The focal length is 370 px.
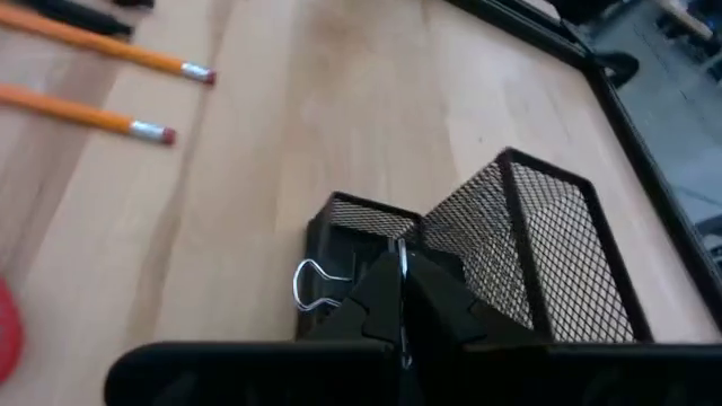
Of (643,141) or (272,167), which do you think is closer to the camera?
(272,167)

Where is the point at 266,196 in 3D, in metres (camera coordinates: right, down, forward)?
(-0.053, -0.003, 0.200)

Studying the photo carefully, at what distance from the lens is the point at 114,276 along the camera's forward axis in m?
0.150

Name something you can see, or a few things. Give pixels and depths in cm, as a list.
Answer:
- binder clip (322,285): 17.3 cm

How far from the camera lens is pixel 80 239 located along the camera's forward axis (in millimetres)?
151

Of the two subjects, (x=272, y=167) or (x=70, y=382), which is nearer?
(x=70, y=382)

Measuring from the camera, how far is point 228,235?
0.592ft

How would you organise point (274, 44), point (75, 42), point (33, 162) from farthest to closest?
point (274, 44) > point (75, 42) > point (33, 162)

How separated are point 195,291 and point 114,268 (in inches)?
1.31

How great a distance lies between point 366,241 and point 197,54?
0.156 metres

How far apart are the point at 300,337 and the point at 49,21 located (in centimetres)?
20.6

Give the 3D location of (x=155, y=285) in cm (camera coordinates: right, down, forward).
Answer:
(-8.9, 3.5, 15.5)

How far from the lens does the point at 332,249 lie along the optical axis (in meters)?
0.201

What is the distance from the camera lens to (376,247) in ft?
0.702

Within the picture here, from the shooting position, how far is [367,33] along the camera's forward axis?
1.067 feet

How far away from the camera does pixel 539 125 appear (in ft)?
1.287

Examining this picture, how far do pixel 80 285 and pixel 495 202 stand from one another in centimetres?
16.8

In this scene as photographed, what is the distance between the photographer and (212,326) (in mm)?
158
